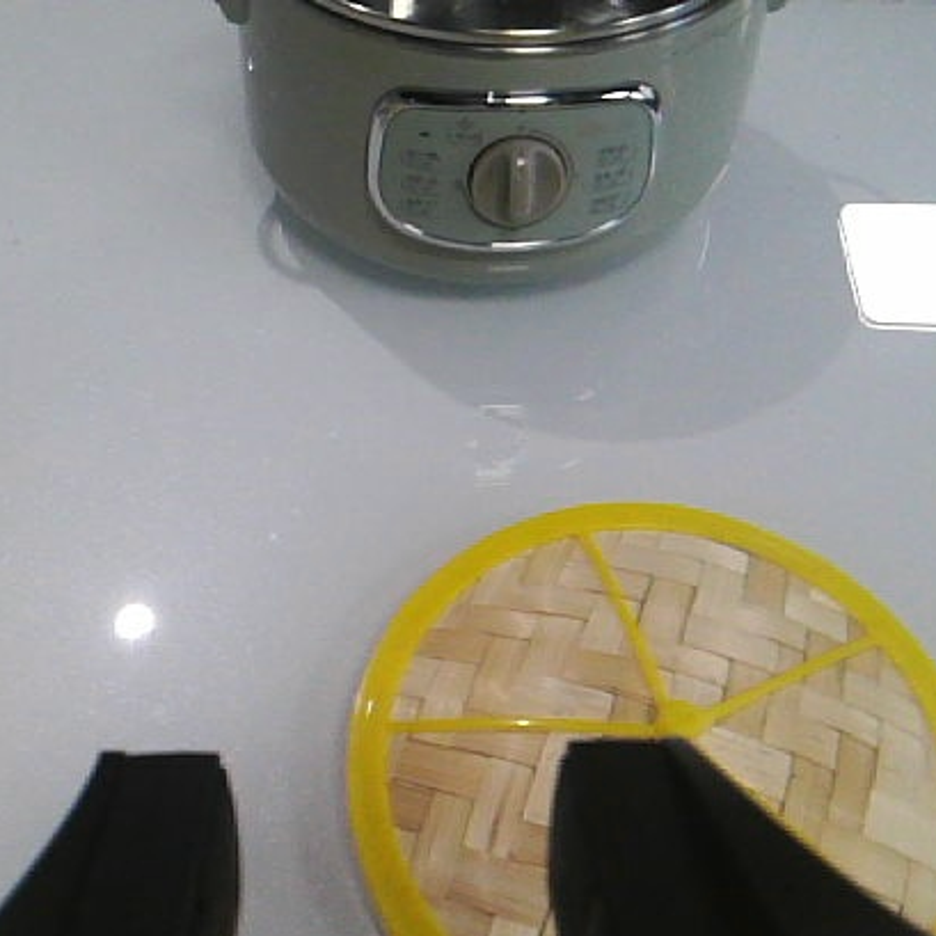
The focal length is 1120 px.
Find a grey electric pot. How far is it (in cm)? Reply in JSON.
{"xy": [461, 138], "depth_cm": 45.6}
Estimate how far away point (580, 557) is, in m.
0.441
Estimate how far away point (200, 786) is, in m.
0.101
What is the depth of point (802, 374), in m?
0.523
